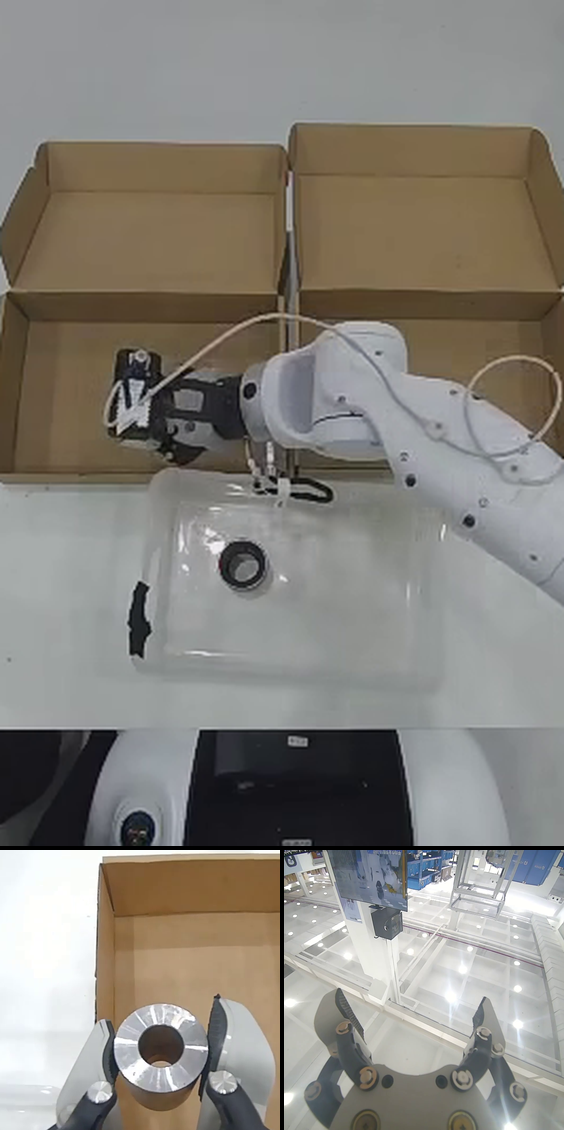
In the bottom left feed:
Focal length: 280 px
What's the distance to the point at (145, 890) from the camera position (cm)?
Approximately 25.7 centimeters.
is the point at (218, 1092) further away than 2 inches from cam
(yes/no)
Yes
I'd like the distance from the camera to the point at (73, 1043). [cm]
24.8 centimeters or so.
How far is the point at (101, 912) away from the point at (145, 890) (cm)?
roughly 5.6 centimeters
